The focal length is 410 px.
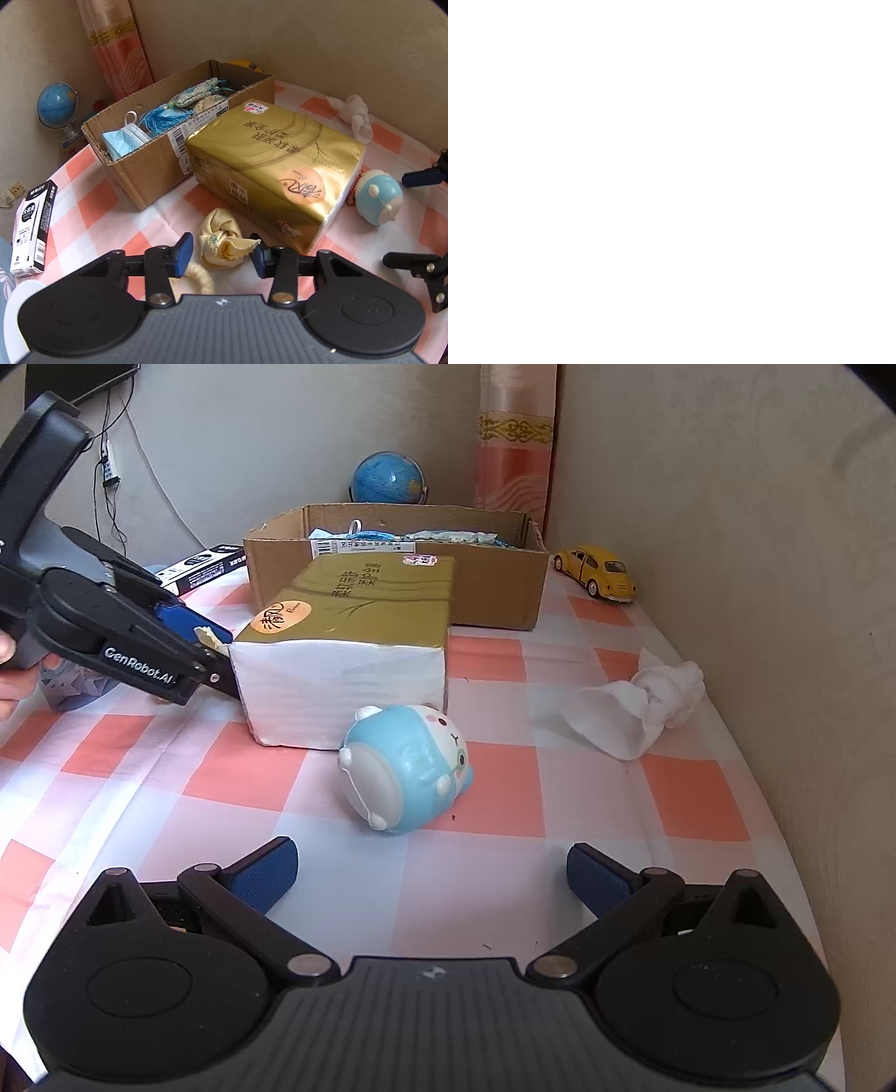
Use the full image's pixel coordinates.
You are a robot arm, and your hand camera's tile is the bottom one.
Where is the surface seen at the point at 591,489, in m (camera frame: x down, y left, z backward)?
(-0.387, -0.236, -0.505)

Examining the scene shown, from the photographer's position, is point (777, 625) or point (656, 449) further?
point (656, 449)

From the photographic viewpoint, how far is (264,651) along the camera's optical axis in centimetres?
16.3

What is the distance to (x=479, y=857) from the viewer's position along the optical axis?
15.6cm

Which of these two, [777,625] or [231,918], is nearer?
[231,918]

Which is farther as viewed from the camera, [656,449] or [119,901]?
[656,449]

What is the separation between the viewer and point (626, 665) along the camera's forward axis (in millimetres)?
272

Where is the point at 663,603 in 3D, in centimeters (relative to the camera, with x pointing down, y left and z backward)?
(-13.2, -21.1, -32.5)

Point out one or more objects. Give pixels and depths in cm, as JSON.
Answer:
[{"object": "white knotted cloth", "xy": [639, 705], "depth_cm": 19.1}, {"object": "yellow toy car", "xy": [596, 570], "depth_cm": 36.3}, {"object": "blue plush toy", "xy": [405, 768], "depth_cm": 13.7}]

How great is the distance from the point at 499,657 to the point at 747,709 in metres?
0.171

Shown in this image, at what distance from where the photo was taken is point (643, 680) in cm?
19.7

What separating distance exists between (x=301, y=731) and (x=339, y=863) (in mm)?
70

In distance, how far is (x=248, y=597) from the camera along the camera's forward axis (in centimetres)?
35.6

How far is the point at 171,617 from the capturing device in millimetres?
197

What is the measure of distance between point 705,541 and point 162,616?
38.1 centimetres

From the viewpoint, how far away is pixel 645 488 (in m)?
0.333

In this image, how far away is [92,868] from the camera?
135 millimetres

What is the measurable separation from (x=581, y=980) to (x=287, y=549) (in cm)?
30.6
